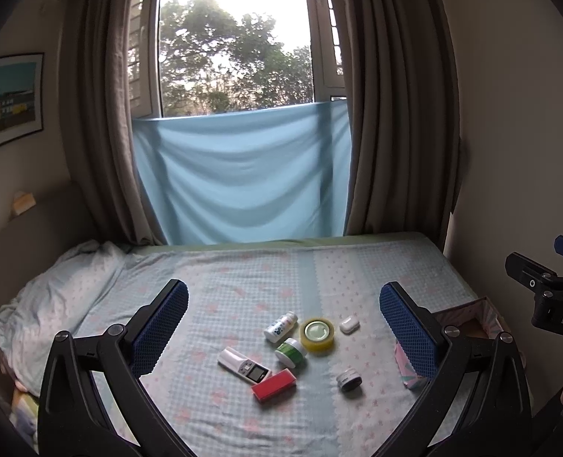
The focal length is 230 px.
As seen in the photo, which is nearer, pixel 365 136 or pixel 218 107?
pixel 365 136

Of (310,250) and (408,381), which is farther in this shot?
(310,250)

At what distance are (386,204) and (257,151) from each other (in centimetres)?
69.9

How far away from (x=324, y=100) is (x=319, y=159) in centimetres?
31.0

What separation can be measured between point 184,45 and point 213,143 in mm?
631

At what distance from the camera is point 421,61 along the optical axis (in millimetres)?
670

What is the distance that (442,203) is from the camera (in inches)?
36.90

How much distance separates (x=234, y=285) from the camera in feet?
2.723

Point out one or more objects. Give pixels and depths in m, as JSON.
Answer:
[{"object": "soft bed", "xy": [378, 280], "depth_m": 0.778}]

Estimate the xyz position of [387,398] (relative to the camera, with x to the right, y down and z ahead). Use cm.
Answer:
(25.5, 42.4, 39.7)

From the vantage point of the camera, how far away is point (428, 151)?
880mm

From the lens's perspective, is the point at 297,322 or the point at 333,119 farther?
the point at 333,119

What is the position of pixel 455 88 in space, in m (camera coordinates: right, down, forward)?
(0.793, -0.624, 0.652)

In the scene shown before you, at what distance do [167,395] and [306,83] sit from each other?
1381mm

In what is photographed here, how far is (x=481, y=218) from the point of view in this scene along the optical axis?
2.358ft

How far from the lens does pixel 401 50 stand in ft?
2.133

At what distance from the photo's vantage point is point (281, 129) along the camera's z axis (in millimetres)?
1062

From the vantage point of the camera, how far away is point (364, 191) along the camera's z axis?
0.988 meters
